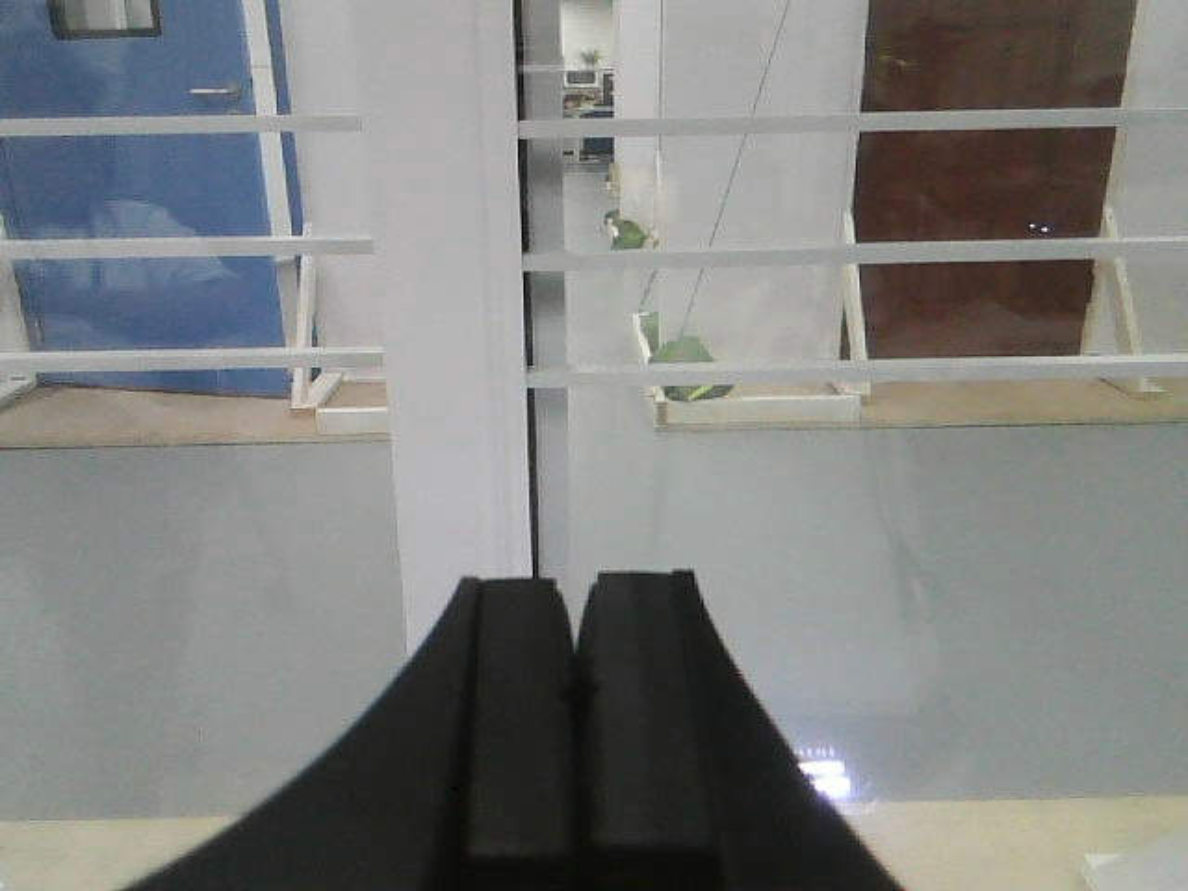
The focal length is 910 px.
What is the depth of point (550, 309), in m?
0.509
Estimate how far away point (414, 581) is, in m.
0.552
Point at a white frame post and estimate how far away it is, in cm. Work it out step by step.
Pixel: (455, 335)
Edge pixels: (383, 324), (520, 313)
Span in pixels = sqrt((520 - 383)^2 + (324 - 313)^2) = 137 px
Physical span: about 7.5 cm
Depth = focal length * physical span / span in pixels = 910 * 7.5 / 137 = 49.8 cm
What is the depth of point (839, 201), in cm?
49.3
